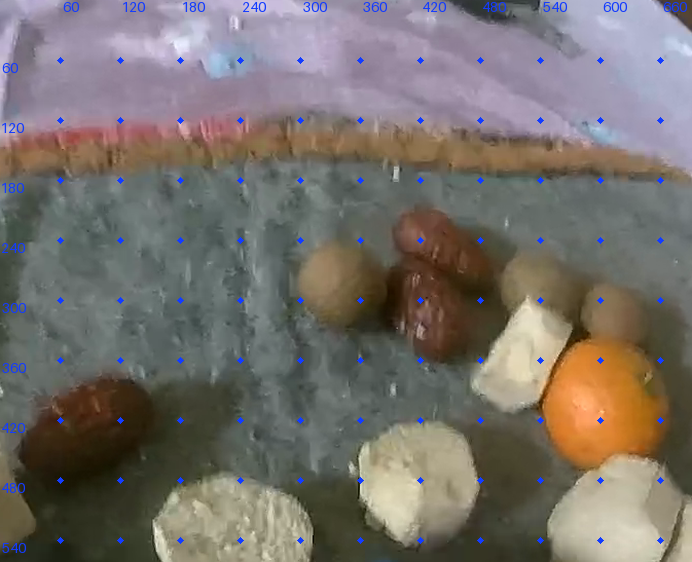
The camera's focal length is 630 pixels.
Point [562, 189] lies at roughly 21.8 cm from the camera.
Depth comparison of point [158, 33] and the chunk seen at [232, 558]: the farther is point [158, 33].
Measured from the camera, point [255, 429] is 13.6 cm away.
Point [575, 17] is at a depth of 38.5 cm.
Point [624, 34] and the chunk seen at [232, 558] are 41.6 cm apart.
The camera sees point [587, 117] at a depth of 28.0 cm.
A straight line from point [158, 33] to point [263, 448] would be 20.2 cm long.
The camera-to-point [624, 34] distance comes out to 38.2 cm.
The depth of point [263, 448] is 13.4 cm.
